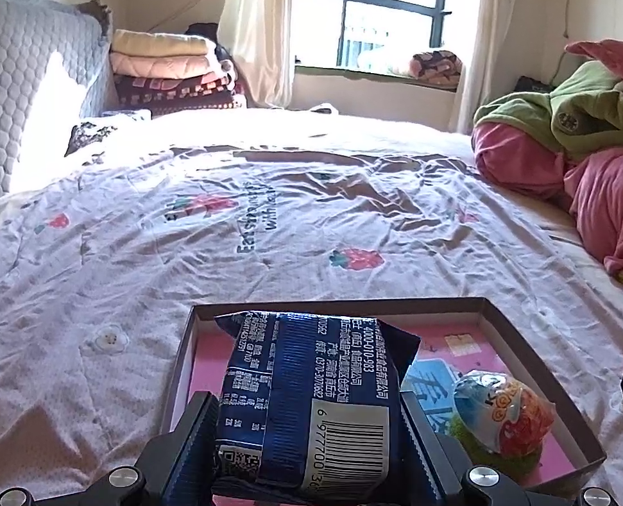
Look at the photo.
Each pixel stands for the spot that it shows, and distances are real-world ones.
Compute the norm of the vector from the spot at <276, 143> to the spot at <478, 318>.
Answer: around 77.5 centimeters
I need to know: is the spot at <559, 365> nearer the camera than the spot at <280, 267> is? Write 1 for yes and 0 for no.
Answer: 1
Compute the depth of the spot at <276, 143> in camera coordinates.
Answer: around 102.3 centimeters
